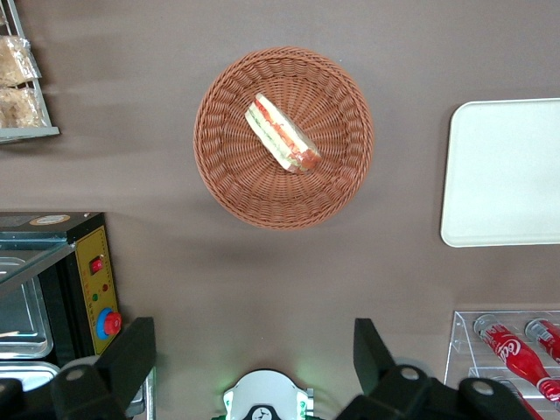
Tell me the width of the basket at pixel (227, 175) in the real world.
Around 29.1 cm across.
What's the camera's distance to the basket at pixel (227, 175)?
60.6 cm.
